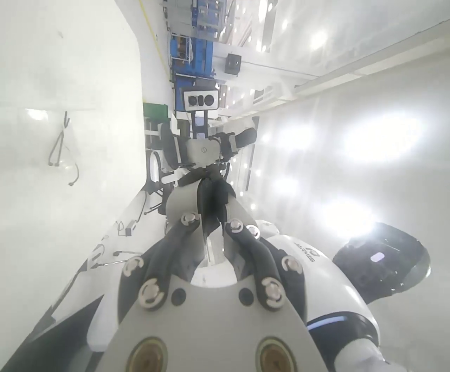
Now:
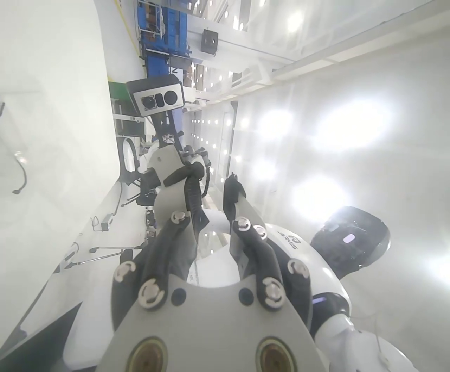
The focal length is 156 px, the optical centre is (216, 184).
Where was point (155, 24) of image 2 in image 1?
[185, 52]
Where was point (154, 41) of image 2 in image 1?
[183, 67]
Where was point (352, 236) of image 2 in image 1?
[381, 255]
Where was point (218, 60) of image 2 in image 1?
[240, 79]
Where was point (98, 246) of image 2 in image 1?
[121, 250]
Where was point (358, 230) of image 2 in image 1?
[388, 249]
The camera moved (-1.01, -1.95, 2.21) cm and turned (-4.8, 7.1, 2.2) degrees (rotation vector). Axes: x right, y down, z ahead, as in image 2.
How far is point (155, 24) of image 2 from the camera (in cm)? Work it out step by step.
In image 1: (185, 52)
Lens distortion: small
With the camera's turn undone = (185, 52) rotated by (4.8, -7.1, -2.2) degrees = (155, 24)
Parallax in x = 155 - 155 = 0 px, too small to triangulate
Depth ≈ 416.3 cm
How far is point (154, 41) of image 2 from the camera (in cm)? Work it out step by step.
In image 1: (183, 67)
Lens distortion: small
With the camera's turn undone = (183, 67) rotated by (4.8, -7.1, -2.2) degrees = (154, 42)
Parallax in y = 42 - 41 = 1 px, too small to triangulate
Depth ≈ 418.3 cm
